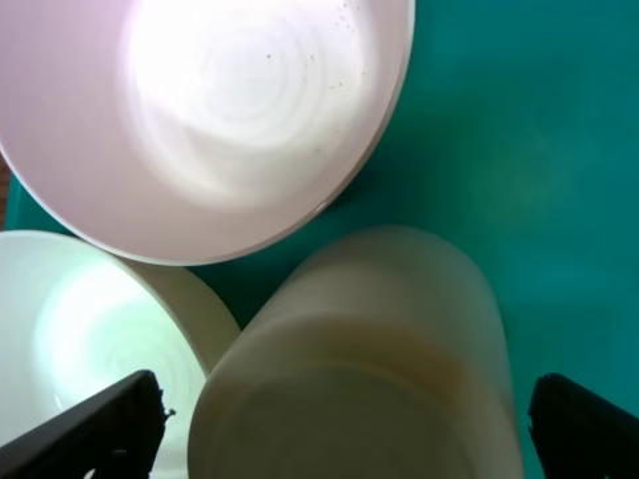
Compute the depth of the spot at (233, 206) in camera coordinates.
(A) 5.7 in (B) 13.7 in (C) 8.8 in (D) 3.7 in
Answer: (A)
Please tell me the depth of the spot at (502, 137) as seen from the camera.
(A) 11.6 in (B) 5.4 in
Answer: (B)
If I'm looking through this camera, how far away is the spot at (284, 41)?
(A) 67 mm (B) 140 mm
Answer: (B)
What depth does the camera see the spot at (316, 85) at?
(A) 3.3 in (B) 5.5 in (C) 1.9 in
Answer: (B)
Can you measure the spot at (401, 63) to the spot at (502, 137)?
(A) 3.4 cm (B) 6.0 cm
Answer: (B)
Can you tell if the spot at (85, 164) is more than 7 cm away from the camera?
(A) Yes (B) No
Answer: (A)
